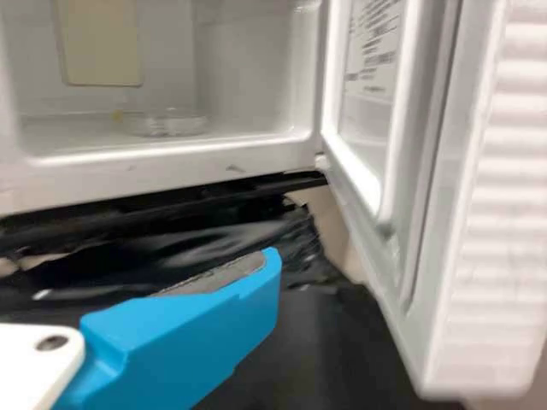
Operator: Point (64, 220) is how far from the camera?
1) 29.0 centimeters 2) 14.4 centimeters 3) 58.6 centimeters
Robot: 1
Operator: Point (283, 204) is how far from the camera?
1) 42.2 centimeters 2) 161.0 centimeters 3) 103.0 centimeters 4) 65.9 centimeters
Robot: 1
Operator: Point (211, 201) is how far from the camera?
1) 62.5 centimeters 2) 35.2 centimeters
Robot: 2
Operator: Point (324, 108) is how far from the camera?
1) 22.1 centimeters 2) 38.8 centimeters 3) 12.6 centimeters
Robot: 2
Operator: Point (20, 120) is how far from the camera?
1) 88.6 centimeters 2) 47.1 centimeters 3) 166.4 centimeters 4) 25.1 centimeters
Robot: 4
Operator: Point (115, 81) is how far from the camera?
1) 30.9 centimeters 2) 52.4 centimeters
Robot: 2
